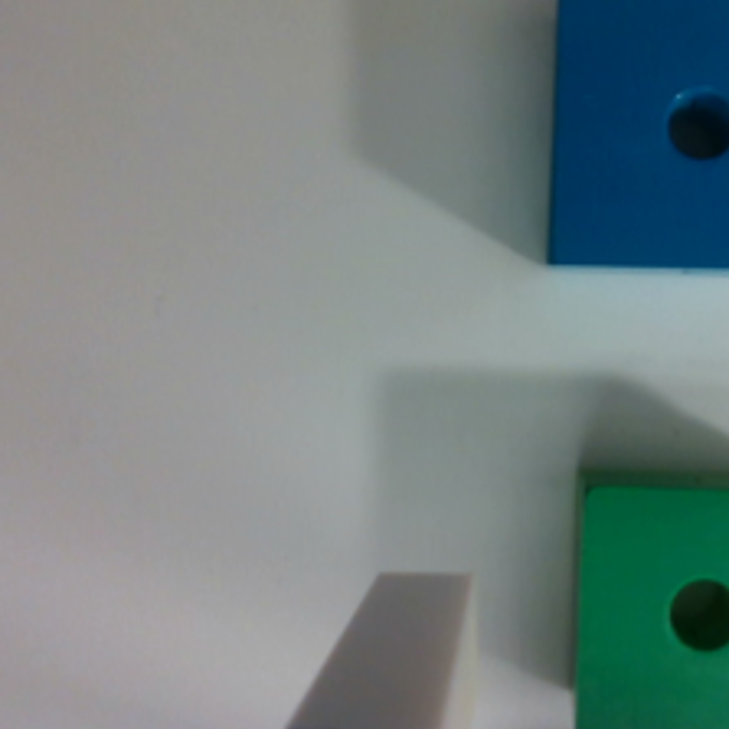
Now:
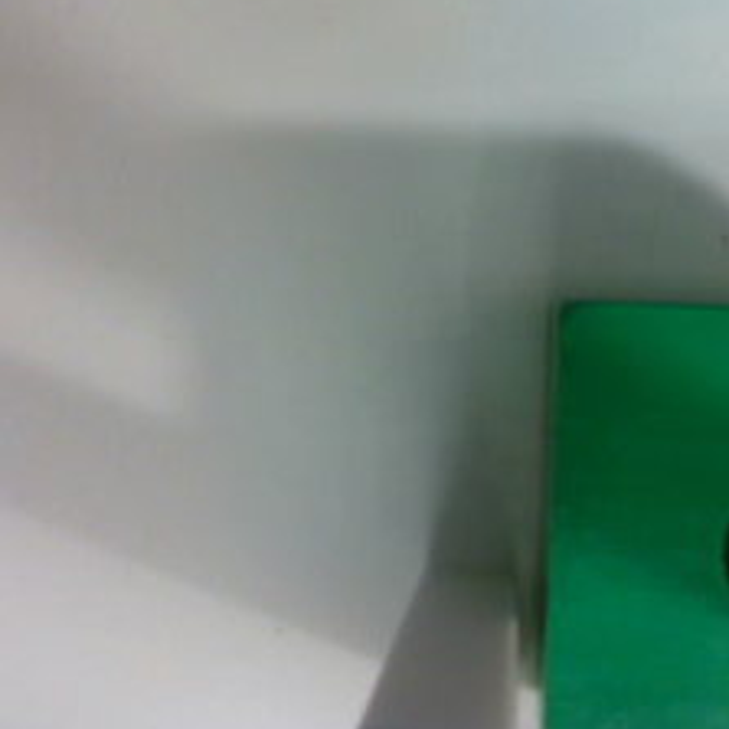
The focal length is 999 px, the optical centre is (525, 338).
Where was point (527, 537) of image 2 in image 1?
[564, 602]
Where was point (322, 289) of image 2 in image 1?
[449, 459]
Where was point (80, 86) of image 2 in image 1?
[317, 347]
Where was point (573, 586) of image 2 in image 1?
[591, 633]
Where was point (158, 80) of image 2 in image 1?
[360, 343]
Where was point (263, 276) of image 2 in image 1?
[416, 452]
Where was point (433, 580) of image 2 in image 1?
[511, 626]
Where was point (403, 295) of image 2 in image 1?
[494, 463]
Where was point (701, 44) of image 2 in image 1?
[663, 323]
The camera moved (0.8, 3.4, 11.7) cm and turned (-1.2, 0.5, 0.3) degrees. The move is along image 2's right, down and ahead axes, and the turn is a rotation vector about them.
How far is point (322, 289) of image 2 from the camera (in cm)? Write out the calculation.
Match in image 1: (449, 459)
Lens distortion: small
Without the rotation = (449, 459) rotated by (1.2, -0.5, -0.3) degrees = (441, 438)
Parallax in y = 438 - 289 = 149 px
Pixels from centre = 438 - 338 = 100 px
Depth = (focal length · move down - pixels from centre · move ahead) / parallax = (999 · 3.4 - 100 · 11.7) / 149 = (3396.6 - 1170) / 149 = 2226.6 / 149 = 14.9 cm
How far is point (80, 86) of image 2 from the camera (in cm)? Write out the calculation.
Match in image 1: (317, 347)
Lens distortion: small
Without the rotation = (317, 347) rotated by (1.2, -0.5, -0.3) degrees = (308, 327)
Parallax in y = 327 - 86 = 241 px
Pixels from centre = 327 - 338 = -11 px
Depth = (focal length · move down - pixels from centre · move ahead) / parallax = (999 · 3.4 - (-11) · 11.7) / 241 = (3396.6 - (-128.7)) / 241 = 3525.3 / 241 = 14.6 cm
